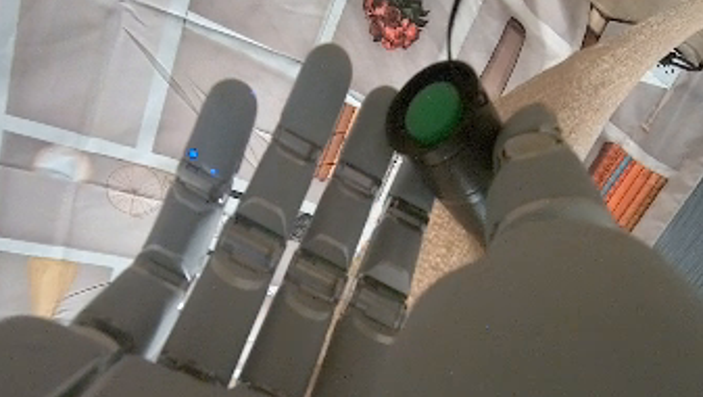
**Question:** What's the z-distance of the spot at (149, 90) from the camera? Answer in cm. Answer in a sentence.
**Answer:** Along the camera's viewing axis, the spot at (149, 90) is 54.6 centimetres out.

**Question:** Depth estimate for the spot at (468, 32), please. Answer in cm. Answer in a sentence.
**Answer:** From the viewpoint of this photo, the spot at (468, 32) is 70.5 centimetres away.

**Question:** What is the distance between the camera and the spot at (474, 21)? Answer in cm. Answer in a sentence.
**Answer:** The spot at (474, 21) lies at roughly 70.3 centimetres from the camera.

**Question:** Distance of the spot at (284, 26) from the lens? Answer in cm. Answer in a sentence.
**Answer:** Seen from the camera, the spot at (284, 26) lies at a depth of 58.8 centimetres.

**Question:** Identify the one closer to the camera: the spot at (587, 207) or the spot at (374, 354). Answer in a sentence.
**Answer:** Of the spot at (587, 207) and the spot at (374, 354), the one in front from the camera's view is the spot at (587, 207).

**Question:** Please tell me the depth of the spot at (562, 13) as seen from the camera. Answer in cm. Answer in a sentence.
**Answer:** The camera depth at the spot at (562, 13) is 76.9 centimetres.

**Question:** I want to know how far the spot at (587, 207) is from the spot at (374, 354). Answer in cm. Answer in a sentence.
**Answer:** The spot at (587, 207) and the spot at (374, 354) are 6.1 centimetres apart.

